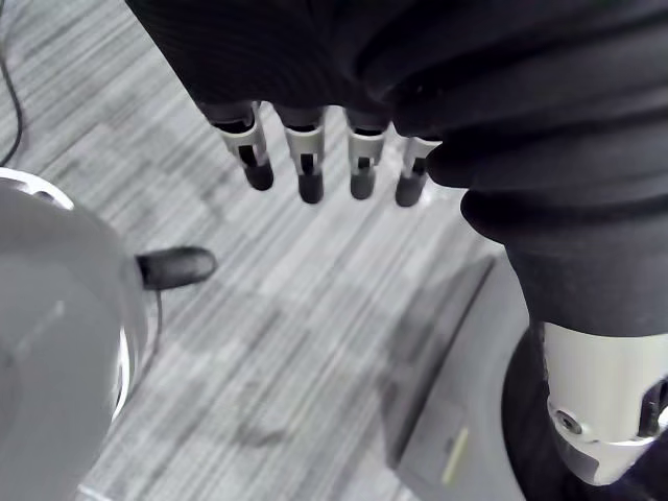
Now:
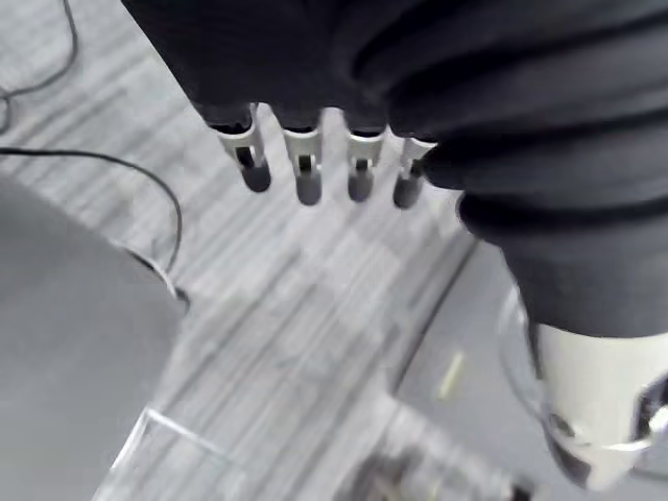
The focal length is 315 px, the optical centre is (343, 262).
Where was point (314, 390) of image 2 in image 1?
[303, 468]
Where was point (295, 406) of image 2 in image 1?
[281, 487]
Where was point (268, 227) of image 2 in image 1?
[244, 289]
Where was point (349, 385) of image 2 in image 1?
[343, 458]
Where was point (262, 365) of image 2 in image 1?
[241, 444]
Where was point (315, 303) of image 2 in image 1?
[300, 367]
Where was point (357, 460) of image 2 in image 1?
out of view
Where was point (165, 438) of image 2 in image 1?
out of view
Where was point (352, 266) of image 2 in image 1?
[340, 322]
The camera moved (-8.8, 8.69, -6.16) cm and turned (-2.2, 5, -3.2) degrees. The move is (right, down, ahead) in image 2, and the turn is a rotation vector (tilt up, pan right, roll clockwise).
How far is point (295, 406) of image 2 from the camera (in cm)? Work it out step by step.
Same point in image 1: (281, 487)
Lens distortion: small
Without the rotation = (281, 487) rotated by (2.2, -5, 3.2) degrees = (242, 470)
Disparity in y = 470 - 406 = 64 px
Pixels from centre = 470 - 262 = 208 px
Depth = (focal length * move down - pixels from centre * move ahead) / disparity = (315 * 8.69 - 208 * (-6.16)) / 64 = (2737.35 - (-1281.28)) / 64 = 4018.63 / 64 = 62.8 cm
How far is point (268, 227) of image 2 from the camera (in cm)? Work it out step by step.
Same point in image 1: (244, 289)
Lens distortion: small
Without the rotation = (244, 289) rotated by (2.2, -5, 3.2) degrees = (212, 271)
Disparity in x = 212 - 268 = -56 px
Pixels from centre = 212 - 343 = -131 px
Depth = (focal length * move right - pixels from centre * move ahead) / disparity = (315 * (-8.8) - (-131) * (-6.16)) / (-56) = (-2772 - 806.96) / (-56) = -3578.96 / (-56) = 63.9 cm
